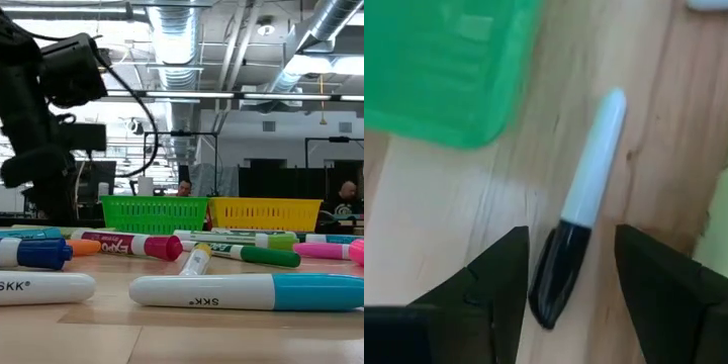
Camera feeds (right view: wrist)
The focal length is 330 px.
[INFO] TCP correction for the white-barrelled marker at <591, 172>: right 6 millimeters, up 19 millimeters
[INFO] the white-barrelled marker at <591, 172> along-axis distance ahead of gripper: 16 millimeters
